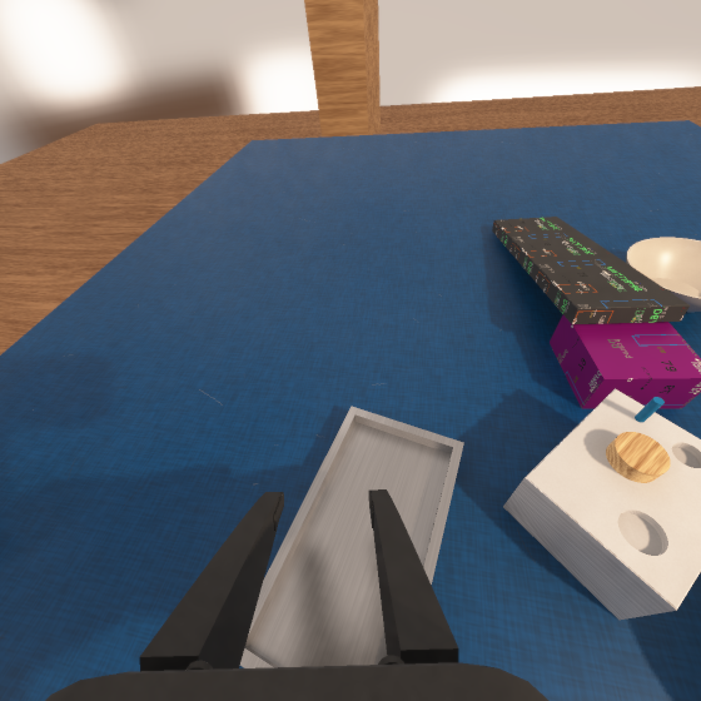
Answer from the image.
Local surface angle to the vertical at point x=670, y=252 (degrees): 34
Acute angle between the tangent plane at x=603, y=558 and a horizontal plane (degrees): 90
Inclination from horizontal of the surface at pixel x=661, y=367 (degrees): 0
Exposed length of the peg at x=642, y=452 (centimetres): 0.9
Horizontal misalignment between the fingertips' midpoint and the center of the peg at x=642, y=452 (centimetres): 13.9
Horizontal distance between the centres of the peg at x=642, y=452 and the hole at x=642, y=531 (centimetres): 3.1
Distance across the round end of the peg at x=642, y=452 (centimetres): 2.0
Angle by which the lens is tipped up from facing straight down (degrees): 43
